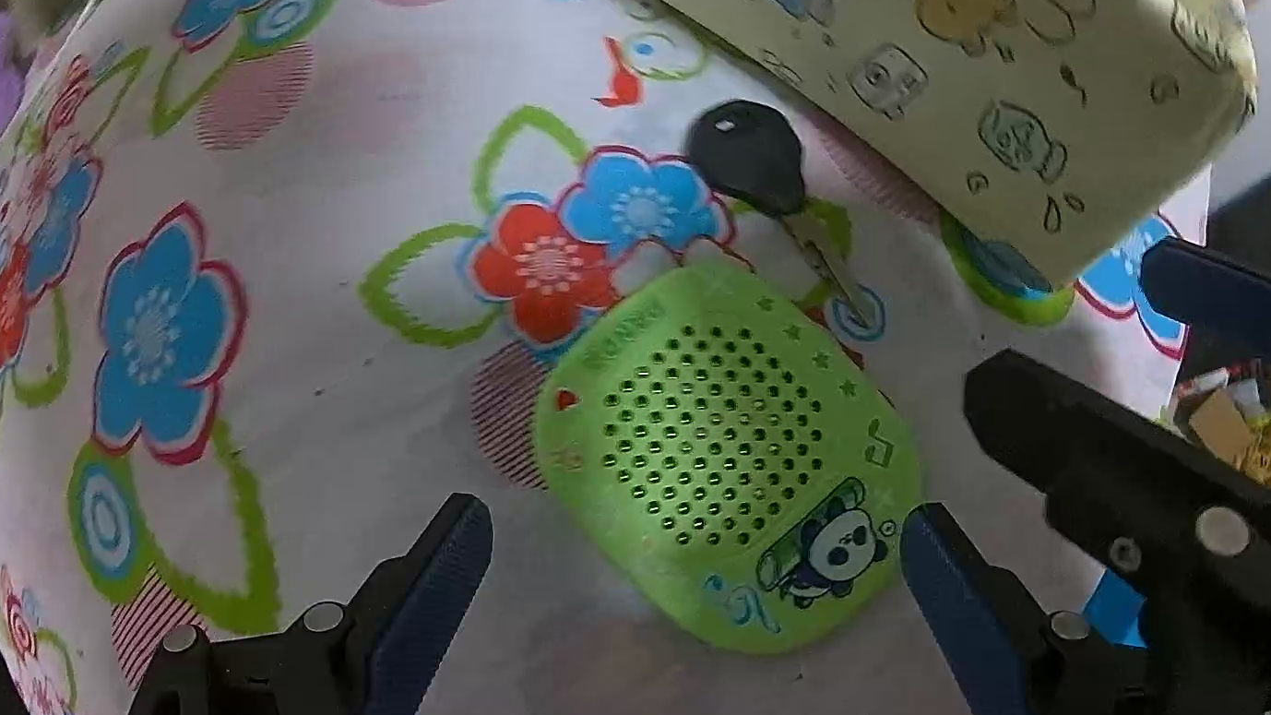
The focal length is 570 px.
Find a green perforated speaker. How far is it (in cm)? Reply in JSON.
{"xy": [733, 458], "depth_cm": 12.5}
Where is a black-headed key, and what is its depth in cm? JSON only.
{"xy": [766, 183], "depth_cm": 14.9}
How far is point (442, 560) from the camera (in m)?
0.09
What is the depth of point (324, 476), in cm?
12.0
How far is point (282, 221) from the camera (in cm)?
13.7
